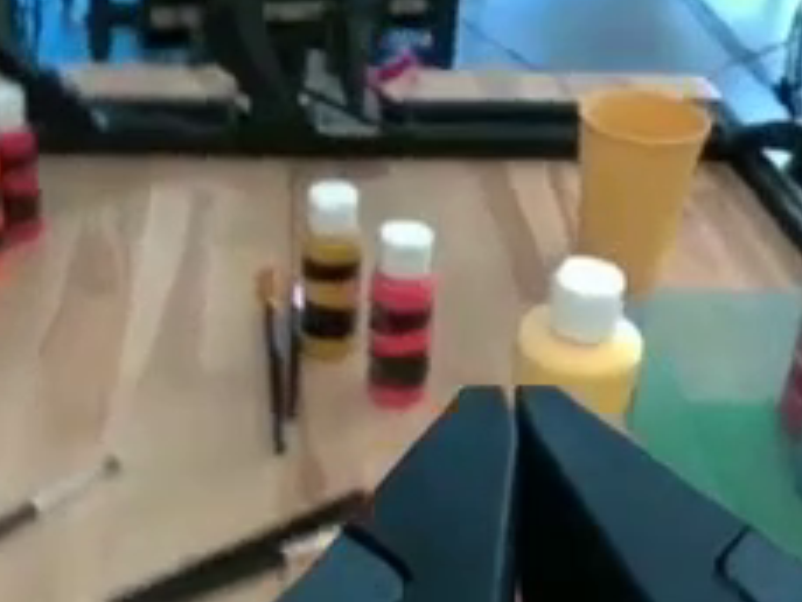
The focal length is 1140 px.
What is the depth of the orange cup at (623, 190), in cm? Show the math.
Physical size ≈ 6.2 cm
Endpoints: (583, 188), (685, 195)
Size in the image = √((685 - 583)² + (195 - 188)²) = 102 px
Depth = focal length · physical size / size in the image = 1140 · 6.2 / 102 = 69.3 cm
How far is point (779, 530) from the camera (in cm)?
53.9
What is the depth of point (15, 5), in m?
1.850
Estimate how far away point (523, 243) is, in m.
0.766
